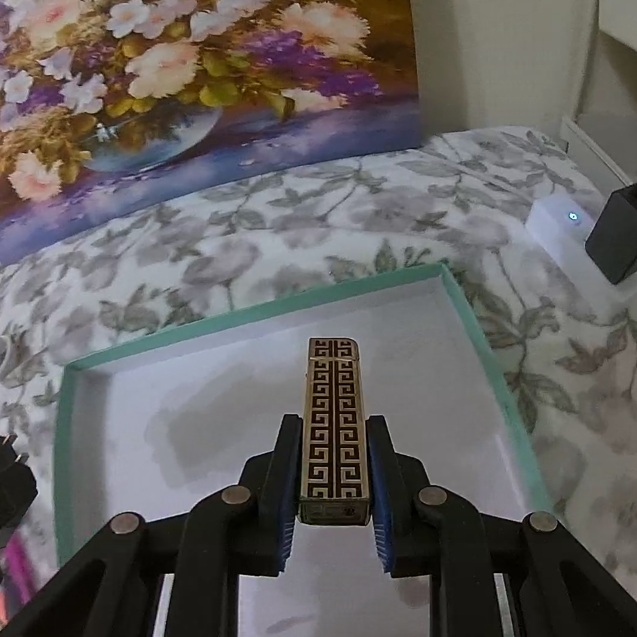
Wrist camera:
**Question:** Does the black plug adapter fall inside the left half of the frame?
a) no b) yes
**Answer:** a)

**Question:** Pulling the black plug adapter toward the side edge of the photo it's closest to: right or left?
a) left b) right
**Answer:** b)

